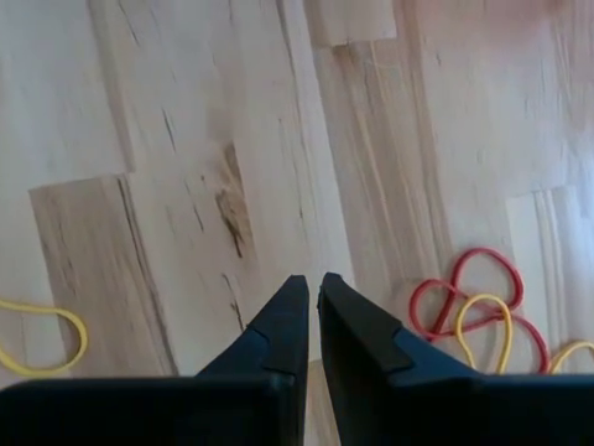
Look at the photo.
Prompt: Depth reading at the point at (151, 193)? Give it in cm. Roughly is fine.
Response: 17 cm

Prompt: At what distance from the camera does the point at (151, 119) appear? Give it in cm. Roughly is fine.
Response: 17 cm

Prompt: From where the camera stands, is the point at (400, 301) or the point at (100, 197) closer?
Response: The point at (100, 197)

